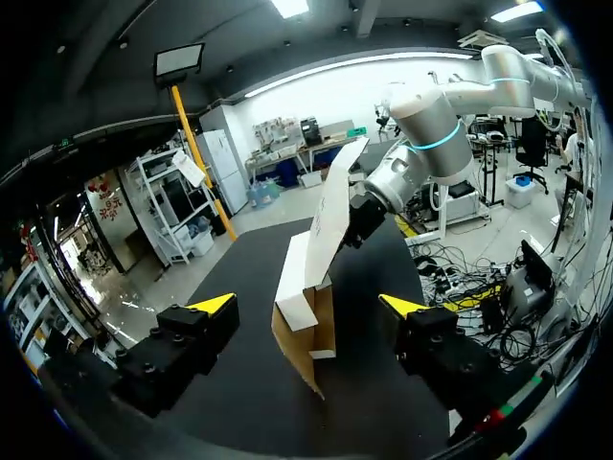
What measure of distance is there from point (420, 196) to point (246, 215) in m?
3.113

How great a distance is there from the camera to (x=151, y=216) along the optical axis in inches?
105.04

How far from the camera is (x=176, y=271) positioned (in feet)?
8.680

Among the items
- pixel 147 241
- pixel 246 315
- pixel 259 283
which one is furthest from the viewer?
pixel 147 241

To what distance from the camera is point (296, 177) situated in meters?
4.540

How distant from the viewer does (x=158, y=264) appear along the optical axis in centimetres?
305.1

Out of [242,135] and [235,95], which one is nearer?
[235,95]

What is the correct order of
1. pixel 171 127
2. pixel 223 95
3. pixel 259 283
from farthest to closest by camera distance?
pixel 223 95, pixel 171 127, pixel 259 283

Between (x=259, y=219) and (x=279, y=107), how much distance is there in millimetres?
2880

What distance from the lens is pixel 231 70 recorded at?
345.2 centimetres

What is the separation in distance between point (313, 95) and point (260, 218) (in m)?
3.092

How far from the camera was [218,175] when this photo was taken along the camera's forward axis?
382.4 cm

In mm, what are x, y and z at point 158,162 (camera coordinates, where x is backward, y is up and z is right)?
(-2571, 1034, -2480)

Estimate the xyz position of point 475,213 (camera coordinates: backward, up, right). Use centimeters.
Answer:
(-142.6, 10.8, 158.2)

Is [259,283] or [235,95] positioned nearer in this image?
[259,283]

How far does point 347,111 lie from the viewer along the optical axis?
13.132 feet

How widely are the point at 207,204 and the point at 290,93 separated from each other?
10.406ft

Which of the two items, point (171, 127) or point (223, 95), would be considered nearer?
point (171, 127)

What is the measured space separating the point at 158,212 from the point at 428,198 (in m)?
3.452

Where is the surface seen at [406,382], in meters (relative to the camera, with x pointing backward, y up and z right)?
(-0.206, -0.236, 0.147)

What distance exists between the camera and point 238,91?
12.733 ft

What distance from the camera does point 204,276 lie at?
2.264 metres

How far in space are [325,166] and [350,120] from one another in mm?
1236
